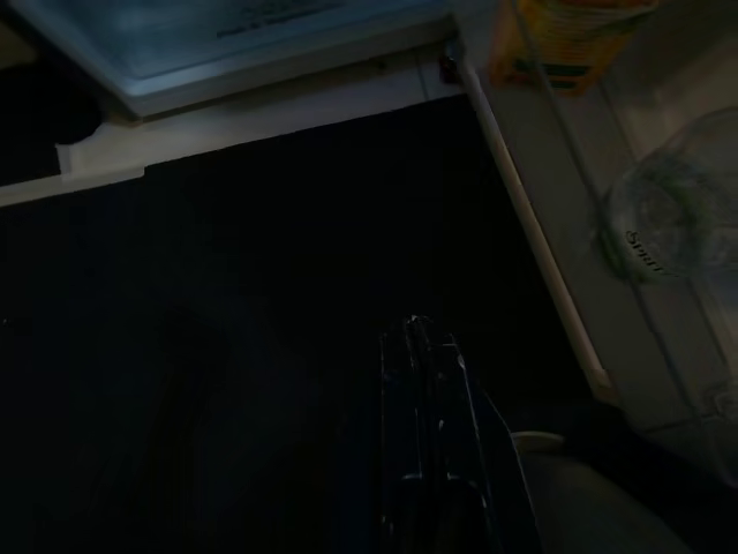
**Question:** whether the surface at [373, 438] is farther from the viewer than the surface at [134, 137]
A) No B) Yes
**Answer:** A)

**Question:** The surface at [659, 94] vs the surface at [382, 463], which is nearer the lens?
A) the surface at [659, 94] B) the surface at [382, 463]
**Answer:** B)

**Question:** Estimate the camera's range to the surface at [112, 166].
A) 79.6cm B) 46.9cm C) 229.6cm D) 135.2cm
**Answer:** B)

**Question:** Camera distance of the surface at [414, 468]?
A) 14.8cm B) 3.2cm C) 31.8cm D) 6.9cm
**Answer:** D)

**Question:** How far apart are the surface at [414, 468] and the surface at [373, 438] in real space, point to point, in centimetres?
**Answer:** 0.7cm

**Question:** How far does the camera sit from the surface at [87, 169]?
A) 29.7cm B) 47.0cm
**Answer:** B)

